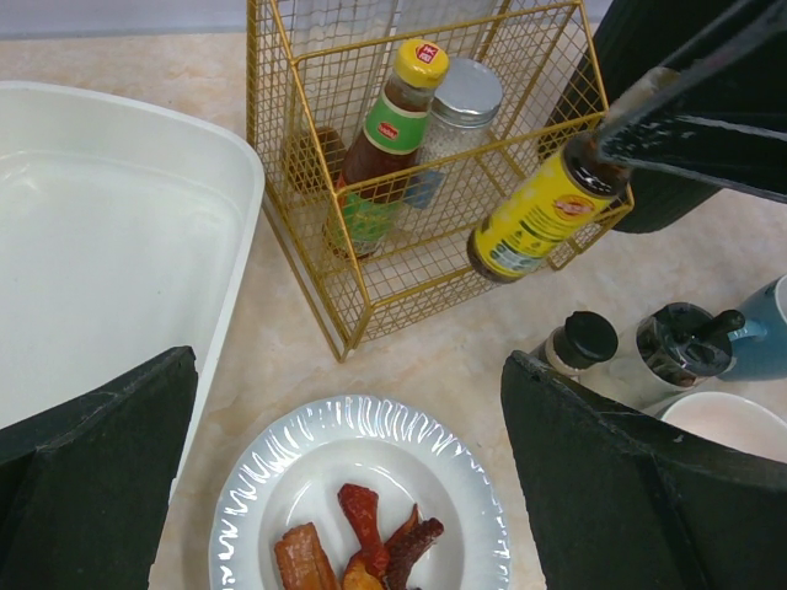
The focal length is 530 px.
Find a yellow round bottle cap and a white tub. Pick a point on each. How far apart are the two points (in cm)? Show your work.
Yellow round bottle cap: pixel (423, 62), depth ≈ 31.4 cm
White tub: pixel (32, 255), depth ≈ 45.8 cm
Difference across the image ≈ 33.4 cm
Depth difference = 45.8 − 31.4 = 14.4 cm
Total distance = √(difference across the image² + depth difference²) = √(33.4² + 14.4²) = 36.4 cm
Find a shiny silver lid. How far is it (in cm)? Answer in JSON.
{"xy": [470, 92], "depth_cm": 36.9}
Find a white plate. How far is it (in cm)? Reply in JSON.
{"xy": [354, 439], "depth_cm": 40.2}
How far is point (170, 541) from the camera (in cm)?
37.8
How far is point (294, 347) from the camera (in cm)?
46.1
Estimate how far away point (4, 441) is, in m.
0.08
